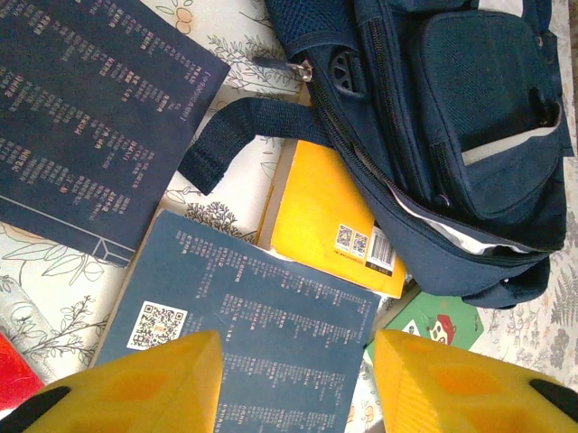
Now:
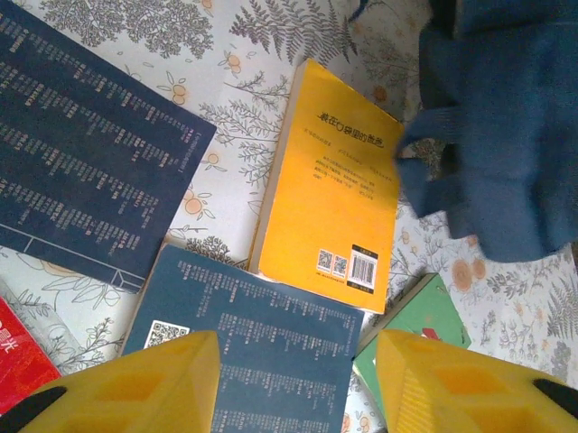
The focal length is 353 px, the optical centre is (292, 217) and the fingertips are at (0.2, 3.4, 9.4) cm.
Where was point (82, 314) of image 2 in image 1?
[56, 290]
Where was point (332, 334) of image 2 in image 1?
[345, 319]
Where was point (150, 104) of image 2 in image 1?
[147, 28]
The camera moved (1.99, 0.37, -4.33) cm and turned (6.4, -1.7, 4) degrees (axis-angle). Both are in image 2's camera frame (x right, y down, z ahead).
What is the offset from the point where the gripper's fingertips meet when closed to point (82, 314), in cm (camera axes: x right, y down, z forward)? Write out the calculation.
Same point in image 1: (56, 290)
Lens distortion: small
Without the rotation = (56, 290) rotated by (-6.4, 1.7, -4) degrees = (71, 347)
Disparity in y = 347 − 314 = 33 px
Pixels from centre = 347 − 217 = 130 px
Depth = (focal length × move down − pixels from centre × move ahead) / disparity = (353 × 0.37 − 130 × (-4.33)) / 33 = (130.61 − (-562.9)) / 33 = 693.51 / 33 = 21.0 cm
Right of the camera ≈ -12.6 cm
Down from the camera ≈ 5.9 cm
From the fingertips = (right, down, depth) − fingertips = (-12.6, 5.9, 21.0) − (0.2, 3.4, 9.4) = (-12.8, 2.5, 11.6) cm
Between the fingers? no
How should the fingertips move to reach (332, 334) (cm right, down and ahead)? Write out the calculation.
Same point in image 1: (345, 319)
Lens distortion: small
Without the rotation = (345, 319) rotated by (-6.4, 1.7, -4) degrees = (367, 359)
Disparity in x = 367 − 332 = 35 px
Pixels from centre = 367 − 292 = 75 px
Depth = (focal length × move right − pixels from centre × move ahead) / disparity = (353 × 1.99 − 75 × (-4.33)) / 35 = (702.47 − (-324.75)) / 35 = 1027.22 / 35 = 29.3 cm
Right of the camera = (x − centre x) × depth / focal length = (332 − 292) × 29.3 / 353 = 3.3 cm
Down from the camera = (y − centre y) × depth / focal length = (334 − 217) × 29.3 / 353 = 9.7 cm
From the fingertips = (right, down, depth) − fingertips = (3.3, 9.7, 29.3) − (0.2, 3.4, 9.4) = (3.1, 6.3, 19.9) cm
Between the fingers? no
